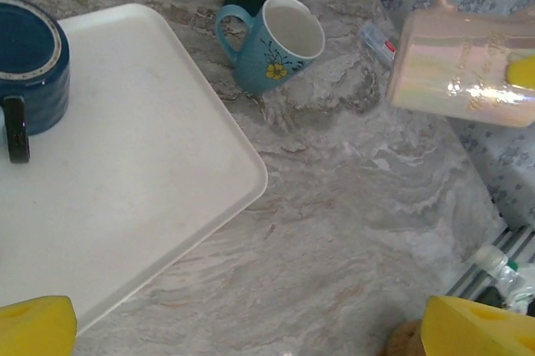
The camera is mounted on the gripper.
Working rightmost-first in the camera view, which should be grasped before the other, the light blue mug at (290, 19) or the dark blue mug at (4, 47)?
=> The light blue mug.
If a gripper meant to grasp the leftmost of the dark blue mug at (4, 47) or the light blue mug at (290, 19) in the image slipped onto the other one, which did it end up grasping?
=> The light blue mug.
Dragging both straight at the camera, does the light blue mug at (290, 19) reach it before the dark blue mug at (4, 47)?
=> No.
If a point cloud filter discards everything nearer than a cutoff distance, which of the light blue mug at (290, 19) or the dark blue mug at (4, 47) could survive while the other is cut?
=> The light blue mug.
